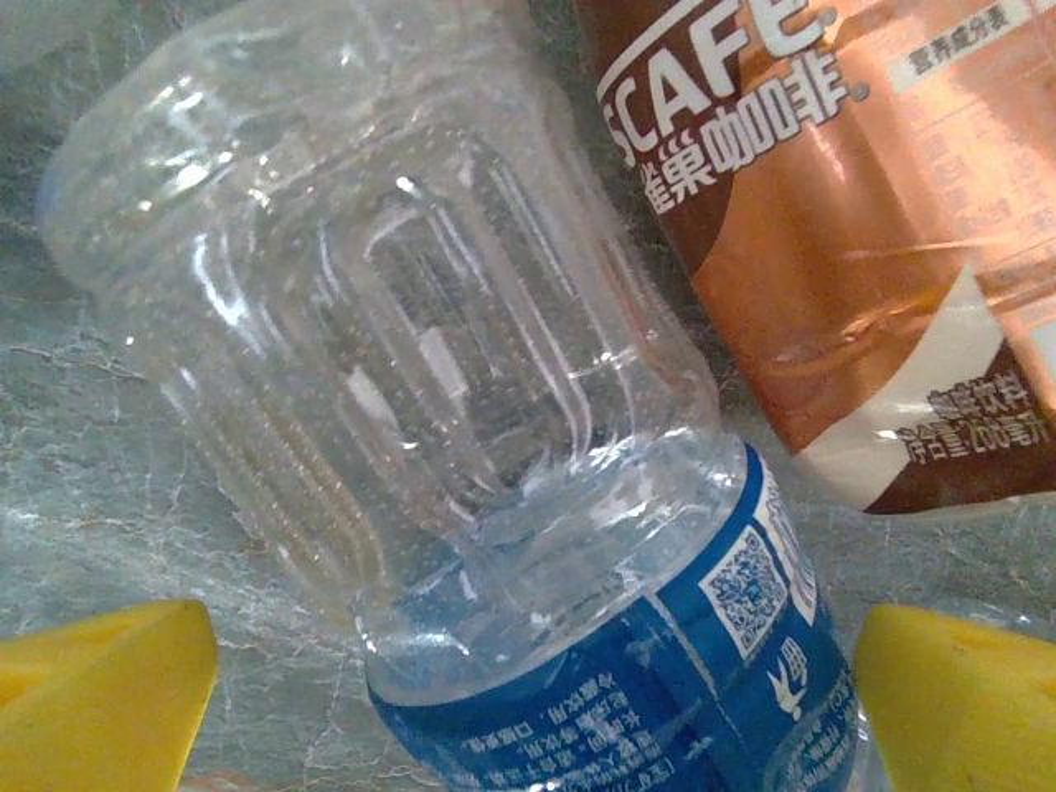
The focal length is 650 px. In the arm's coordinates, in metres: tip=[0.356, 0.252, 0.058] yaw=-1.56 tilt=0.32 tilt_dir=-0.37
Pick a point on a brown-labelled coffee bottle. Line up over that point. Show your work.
Brown-labelled coffee bottle: pixel (858, 248)
Where the gripper would land: (537, 633)
Gap right in the picture ≈ 0.037 m
Gap up in the picture ≈ 0.054 m
Picture right, in the arm's axes = (cos(yaw), sin(yaw)) = (cos(-1.56), sin(-1.56)) = (0.011, -1.000)
Picture up, in the arm's axes = (-sin(yaw), cos(yaw)) = (1.000, 0.011)
Move = gap right · picture right + gap up · picture up = 0.037 · (0.011, -1.000) + 0.054 · (1.000, 0.011) = (0.054, -0.036) m
Goal = tip + move = (0.356, 0.252) + (0.054, -0.036) = (0.410, 0.216) m
Distance to move = √(0.054² + (-0.036)²) = 0.065 m
Lined up already (within 0.02 m)? 0.065 ≥ 0.02, so no
